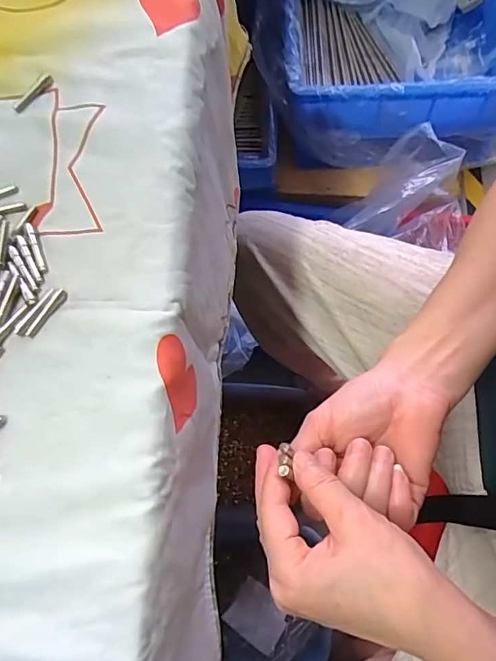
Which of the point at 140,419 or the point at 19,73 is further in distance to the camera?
the point at 19,73

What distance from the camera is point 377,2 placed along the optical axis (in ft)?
3.123

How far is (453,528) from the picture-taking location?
407mm

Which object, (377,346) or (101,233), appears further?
(377,346)

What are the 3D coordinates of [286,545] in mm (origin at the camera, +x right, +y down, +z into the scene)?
(19, 104, 227)

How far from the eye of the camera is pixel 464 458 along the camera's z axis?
15.04 inches

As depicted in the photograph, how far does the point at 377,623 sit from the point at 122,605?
113mm

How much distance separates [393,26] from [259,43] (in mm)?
267

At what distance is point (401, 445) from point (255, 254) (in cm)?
33.2

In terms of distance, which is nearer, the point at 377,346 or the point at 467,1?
the point at 377,346

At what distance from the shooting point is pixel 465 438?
1.248 ft

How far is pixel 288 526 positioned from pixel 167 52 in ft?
0.921

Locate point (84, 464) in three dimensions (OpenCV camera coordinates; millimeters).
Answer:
(-76, 65, 238)

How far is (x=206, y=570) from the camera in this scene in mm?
347

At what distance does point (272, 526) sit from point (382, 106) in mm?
812

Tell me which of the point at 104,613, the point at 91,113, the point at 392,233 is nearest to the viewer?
the point at 104,613

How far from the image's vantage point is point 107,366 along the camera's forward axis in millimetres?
252

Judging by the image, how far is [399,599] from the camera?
0.201 metres

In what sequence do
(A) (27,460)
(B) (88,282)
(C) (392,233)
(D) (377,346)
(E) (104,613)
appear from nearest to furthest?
(E) (104,613)
(A) (27,460)
(B) (88,282)
(D) (377,346)
(C) (392,233)

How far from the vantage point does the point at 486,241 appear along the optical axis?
0.963 feet

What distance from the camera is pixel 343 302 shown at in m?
0.487

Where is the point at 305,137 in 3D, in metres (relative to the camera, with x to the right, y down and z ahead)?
(0.113, -0.357, 0.929)

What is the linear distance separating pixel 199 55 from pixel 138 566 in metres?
0.295
